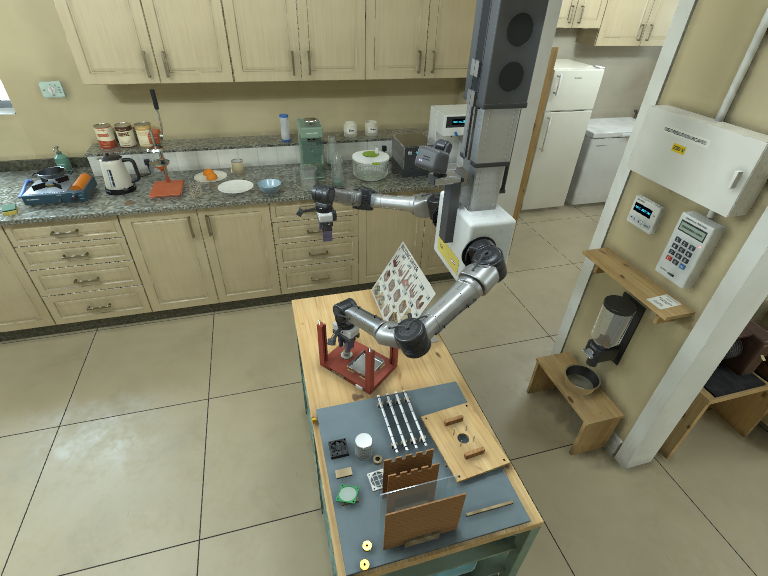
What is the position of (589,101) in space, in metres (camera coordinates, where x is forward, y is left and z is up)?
(4.177, -2.016, 1.830)

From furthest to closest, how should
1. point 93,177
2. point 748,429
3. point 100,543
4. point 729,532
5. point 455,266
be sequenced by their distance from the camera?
point 93,177 → point 748,429 → point 729,532 → point 100,543 → point 455,266

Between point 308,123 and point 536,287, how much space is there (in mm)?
2236

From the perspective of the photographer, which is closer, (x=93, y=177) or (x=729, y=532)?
(x=729, y=532)

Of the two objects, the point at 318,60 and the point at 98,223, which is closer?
the point at 98,223

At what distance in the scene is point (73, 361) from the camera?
2.764 metres

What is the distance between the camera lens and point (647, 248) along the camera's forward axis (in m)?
1.951

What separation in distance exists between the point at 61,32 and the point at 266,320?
2.209 m

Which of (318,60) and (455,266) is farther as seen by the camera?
(318,60)

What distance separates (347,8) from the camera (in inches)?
105.81

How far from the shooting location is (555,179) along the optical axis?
4.607m

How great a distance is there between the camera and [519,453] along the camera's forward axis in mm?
2325

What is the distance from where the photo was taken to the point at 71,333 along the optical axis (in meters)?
2.974

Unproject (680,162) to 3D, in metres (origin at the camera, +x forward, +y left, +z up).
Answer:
(1.639, -1.141, 0.483)

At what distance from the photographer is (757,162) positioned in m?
1.386

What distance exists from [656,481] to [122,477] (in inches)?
107.81

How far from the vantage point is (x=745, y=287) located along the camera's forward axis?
1570mm

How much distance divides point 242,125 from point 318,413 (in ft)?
8.370

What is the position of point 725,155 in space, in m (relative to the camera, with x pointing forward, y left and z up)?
(1.476, -1.184, 0.459)

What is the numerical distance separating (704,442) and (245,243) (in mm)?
3054

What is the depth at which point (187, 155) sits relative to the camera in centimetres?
303.7

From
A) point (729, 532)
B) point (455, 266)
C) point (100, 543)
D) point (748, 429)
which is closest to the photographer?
point (455, 266)

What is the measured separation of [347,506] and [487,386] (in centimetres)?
165.2
